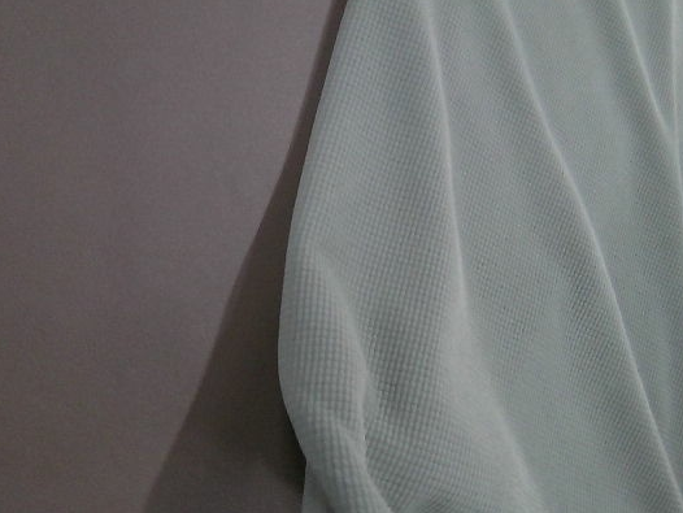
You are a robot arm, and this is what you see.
Is the surface at [412, 112] less than 40cm away from where the picture was taken?
Options: Yes | No
Answer:
Yes
Does the camera see the surface at [359, 47] from a shorter distance than the surface at [561, 43]?
Options: Yes | No
Answer:
Yes
How far into the scene is the surface at [331, 108], counting from the camera?
Options: 22cm | 36cm
Answer:
22cm
How far would I have to move to get from the surface at [359, 47] to the surface at [412, 112] in a straight line?
Options: 3cm | 1cm | 2cm
Answer:
3cm
